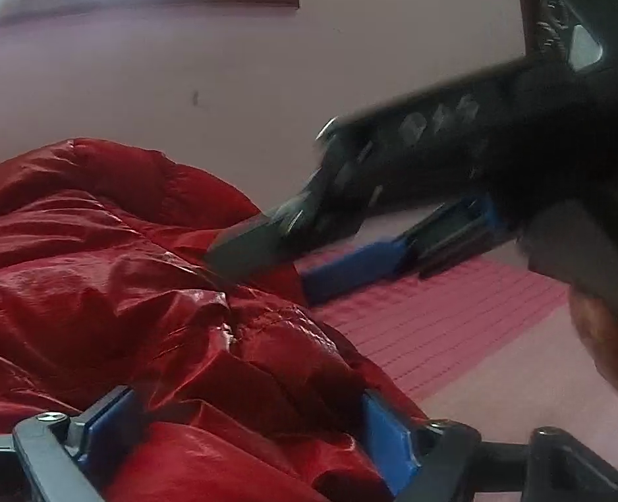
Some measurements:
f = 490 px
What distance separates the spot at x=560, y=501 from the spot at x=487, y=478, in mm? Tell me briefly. Close to 18 millimeters.
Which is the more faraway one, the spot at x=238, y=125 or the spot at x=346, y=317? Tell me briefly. The spot at x=238, y=125 is more distant.
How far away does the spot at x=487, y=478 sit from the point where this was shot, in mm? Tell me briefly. Estimated at 83 millimeters.
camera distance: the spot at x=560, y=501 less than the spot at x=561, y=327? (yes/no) Yes
